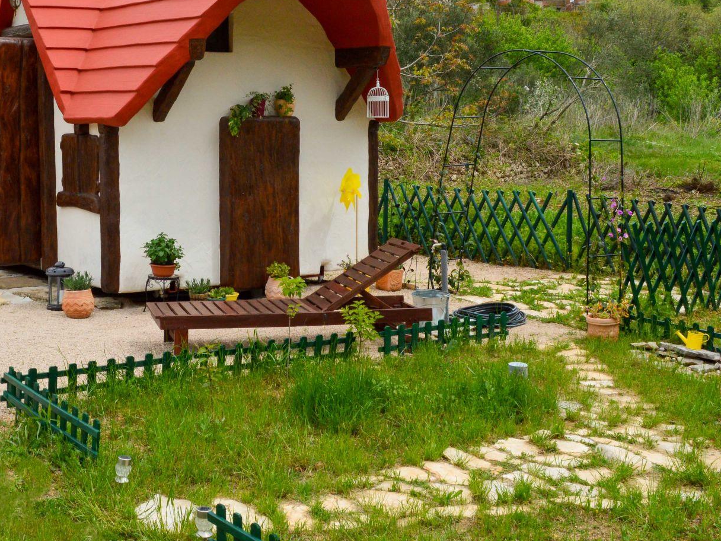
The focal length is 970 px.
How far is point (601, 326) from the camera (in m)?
8.391
